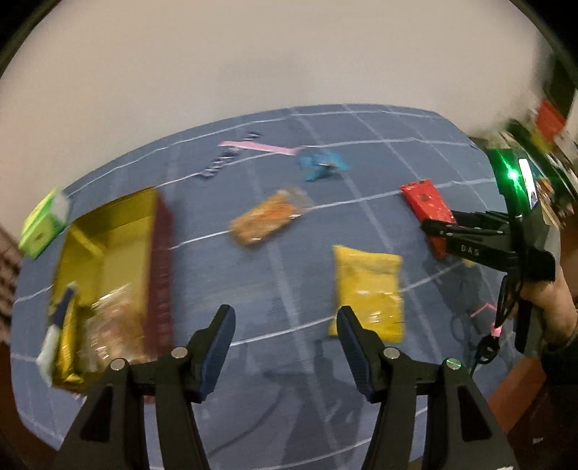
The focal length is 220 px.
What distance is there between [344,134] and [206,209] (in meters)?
0.270

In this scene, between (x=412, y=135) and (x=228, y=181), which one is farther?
(x=412, y=135)

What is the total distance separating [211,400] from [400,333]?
17.8 cm

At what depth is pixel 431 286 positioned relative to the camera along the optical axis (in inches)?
7.90

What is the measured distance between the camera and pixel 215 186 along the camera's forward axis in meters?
0.287

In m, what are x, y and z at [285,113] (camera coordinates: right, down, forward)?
(0.000, -0.278, 0.394)

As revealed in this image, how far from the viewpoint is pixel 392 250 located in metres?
0.227

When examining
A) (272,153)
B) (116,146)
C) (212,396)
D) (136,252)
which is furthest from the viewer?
(116,146)

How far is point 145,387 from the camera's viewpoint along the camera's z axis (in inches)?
2.22

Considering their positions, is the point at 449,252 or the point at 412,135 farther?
the point at 412,135

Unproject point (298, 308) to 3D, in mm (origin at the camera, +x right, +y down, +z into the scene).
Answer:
(12, 54, 198)

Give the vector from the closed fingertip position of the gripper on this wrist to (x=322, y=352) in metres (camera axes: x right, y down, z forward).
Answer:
(0.032, 0.054, 0.045)

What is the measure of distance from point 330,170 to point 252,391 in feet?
0.902

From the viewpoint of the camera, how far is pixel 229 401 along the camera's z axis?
0.155 m

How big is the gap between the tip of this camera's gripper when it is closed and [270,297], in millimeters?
77

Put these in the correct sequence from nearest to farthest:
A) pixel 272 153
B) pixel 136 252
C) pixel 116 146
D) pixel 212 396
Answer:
1. pixel 212 396
2. pixel 136 252
3. pixel 272 153
4. pixel 116 146

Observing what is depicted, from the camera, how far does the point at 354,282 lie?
0.616 ft

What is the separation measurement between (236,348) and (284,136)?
1.076ft

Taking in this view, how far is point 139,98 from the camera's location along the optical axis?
0.292 meters

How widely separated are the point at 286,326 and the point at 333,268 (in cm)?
7.4

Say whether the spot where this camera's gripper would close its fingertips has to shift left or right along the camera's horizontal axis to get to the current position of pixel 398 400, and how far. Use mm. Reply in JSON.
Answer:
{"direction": "right", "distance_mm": 33}

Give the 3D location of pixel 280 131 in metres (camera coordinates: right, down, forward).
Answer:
(-0.009, -0.207, 0.353)

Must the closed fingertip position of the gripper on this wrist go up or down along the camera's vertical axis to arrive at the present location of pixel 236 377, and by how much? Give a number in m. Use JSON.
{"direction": "down", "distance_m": 0.076}

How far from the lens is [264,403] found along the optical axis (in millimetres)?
154

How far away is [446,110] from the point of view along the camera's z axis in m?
0.453

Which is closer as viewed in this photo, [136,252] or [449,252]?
[449,252]

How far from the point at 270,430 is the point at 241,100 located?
0.518 metres
